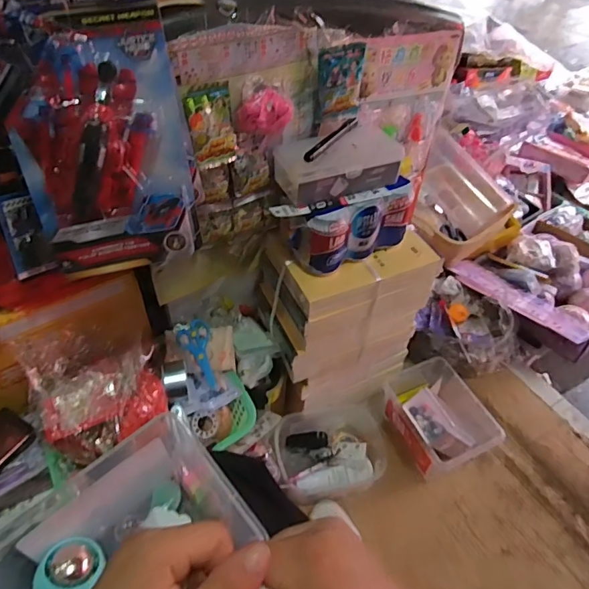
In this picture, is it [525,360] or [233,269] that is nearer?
[233,269]

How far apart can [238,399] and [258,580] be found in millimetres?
540

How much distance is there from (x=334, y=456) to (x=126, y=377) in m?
0.45

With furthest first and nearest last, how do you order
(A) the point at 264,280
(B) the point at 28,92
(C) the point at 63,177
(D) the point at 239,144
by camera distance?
(A) the point at 264,280 → (D) the point at 239,144 → (C) the point at 63,177 → (B) the point at 28,92

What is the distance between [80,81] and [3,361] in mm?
457

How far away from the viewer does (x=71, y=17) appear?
0.38m

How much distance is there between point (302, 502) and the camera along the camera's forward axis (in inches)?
34.07

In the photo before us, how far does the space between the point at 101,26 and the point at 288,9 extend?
263 millimetres

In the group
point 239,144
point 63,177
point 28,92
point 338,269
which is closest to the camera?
point 28,92

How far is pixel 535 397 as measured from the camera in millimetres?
1071

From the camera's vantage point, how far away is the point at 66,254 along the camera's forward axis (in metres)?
0.46

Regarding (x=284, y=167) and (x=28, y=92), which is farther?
(x=284, y=167)

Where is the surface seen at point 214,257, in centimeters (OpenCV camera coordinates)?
(-13.8, -6.8, 74.8)

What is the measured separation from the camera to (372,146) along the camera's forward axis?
66.5 centimetres

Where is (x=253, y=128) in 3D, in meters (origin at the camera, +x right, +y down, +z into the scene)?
(-0.059, -0.231, 0.596)

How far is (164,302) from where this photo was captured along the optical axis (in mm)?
753

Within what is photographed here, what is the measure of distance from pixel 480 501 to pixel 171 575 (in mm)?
838

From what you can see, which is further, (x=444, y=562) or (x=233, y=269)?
(x=444, y=562)

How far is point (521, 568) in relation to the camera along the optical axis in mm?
862

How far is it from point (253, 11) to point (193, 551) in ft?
1.85

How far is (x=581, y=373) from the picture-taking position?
127.7cm

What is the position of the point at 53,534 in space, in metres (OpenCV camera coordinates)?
(-0.217, 0.210, 0.417)

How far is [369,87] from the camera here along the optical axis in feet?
2.22
